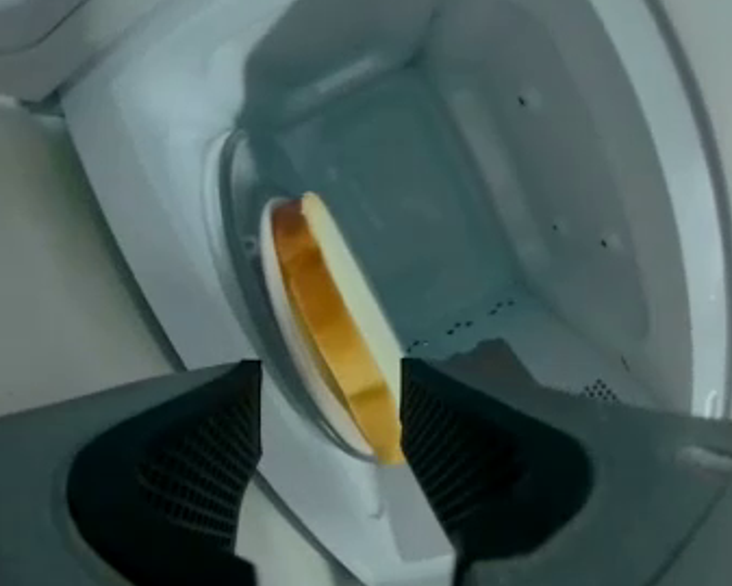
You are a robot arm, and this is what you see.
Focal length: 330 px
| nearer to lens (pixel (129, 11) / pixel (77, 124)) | pixel (129, 11) |
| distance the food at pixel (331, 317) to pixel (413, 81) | 12 inches |
